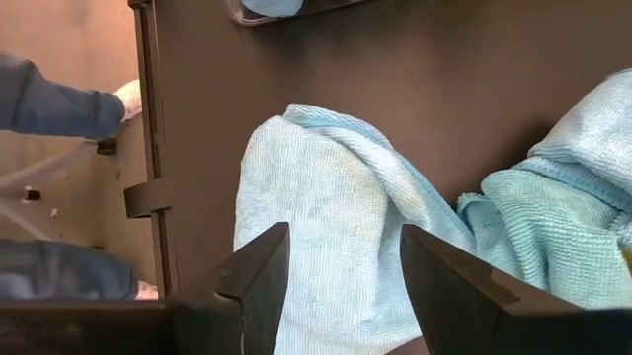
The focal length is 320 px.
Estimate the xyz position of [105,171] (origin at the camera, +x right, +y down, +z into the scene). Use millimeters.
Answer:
(-785, -34, 1175)

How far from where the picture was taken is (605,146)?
0.507 feet

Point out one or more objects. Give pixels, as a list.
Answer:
- loose blue towel (316, 217)

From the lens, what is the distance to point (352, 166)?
190mm

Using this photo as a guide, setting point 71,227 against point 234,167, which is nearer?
point 234,167

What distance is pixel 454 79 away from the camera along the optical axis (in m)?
0.24

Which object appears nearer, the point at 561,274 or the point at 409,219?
the point at 561,274

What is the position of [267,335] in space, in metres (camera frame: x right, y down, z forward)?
(-0.012, 0.038, 0.077)

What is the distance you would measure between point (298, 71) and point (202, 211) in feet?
0.45

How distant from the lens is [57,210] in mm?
1194

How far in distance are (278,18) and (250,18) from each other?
0.03 metres

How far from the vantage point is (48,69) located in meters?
1.25

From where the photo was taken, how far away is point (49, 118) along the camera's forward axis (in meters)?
0.86

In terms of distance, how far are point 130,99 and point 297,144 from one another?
1.19 meters

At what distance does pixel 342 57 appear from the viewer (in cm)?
25.7

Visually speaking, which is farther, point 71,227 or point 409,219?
point 71,227

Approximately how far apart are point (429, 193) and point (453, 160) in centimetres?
5.8

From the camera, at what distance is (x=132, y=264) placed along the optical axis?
111.5cm
